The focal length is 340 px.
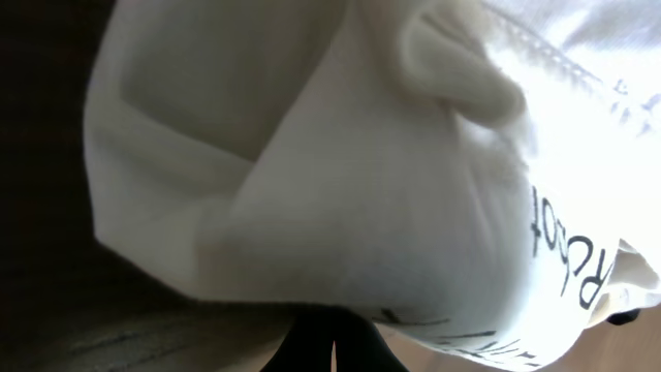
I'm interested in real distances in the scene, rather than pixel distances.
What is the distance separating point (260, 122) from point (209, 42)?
1.7cm

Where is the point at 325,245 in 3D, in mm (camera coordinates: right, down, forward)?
(-1, 10, 60)

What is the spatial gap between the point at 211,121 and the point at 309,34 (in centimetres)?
2.6

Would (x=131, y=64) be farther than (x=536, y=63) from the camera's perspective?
No

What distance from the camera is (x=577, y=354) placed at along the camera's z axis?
0.430 meters

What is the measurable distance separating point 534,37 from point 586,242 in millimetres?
52

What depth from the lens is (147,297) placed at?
69 mm

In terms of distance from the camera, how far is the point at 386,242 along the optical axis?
0.062 metres

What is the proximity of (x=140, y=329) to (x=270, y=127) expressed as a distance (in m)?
0.051

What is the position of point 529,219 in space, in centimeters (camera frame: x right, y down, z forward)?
(4.0, 0.7, 6.8)

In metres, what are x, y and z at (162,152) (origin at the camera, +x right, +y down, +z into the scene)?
(-0.031, -0.006, 0.060)

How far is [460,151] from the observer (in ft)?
0.219

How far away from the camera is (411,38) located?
0.068 metres

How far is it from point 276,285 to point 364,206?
22 mm

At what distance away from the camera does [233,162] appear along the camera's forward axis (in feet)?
0.213

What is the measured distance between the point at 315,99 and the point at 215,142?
0.021m

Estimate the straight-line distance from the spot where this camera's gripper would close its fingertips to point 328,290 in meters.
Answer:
0.034

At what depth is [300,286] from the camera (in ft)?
0.210

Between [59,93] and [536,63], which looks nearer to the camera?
[59,93]

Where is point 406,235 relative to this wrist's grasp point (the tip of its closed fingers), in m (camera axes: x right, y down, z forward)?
(0.015, -0.025, -0.033)

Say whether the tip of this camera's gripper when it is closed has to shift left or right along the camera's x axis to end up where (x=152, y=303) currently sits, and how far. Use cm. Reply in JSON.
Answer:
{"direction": "left", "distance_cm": 3.7}

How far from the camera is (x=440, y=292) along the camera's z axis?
0.064 metres

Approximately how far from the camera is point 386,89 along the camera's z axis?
67mm
